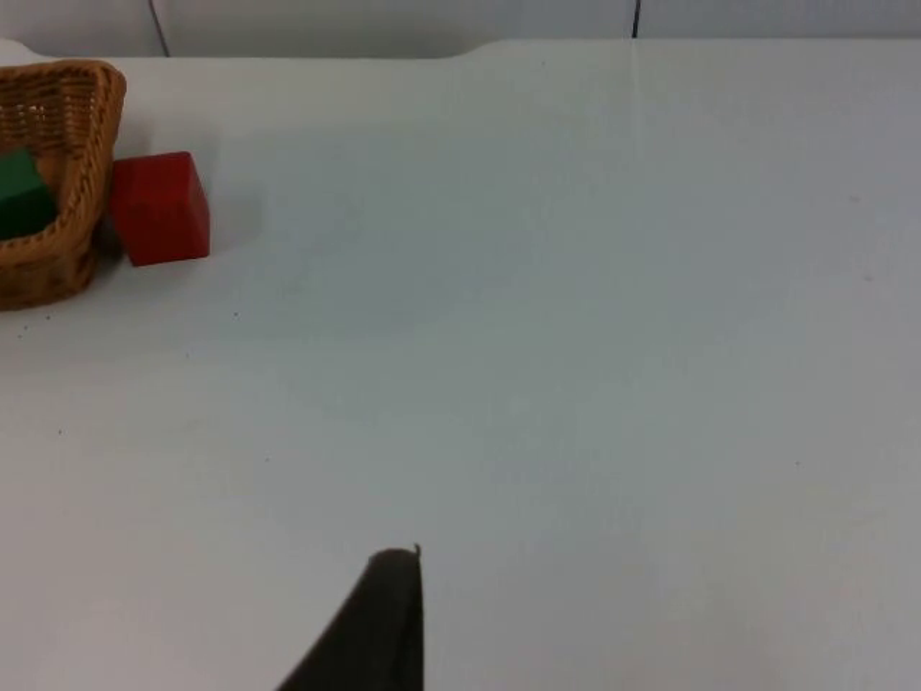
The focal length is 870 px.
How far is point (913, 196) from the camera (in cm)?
58.4
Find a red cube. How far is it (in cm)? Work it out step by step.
Location: (161, 209)
Endpoints: (151, 156), (166, 263)
Span in the image = √((166 − 151)² + (263 − 156)²) = 108 px
Real span ≈ 6.7 cm
Depth = focal length × real span ÷ span in the image = 870 × 6.7 ÷ 108 = 54.0 cm
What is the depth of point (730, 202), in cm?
58.8
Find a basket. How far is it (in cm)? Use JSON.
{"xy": [65, 267], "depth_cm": 52.5}
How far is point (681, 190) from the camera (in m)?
0.597
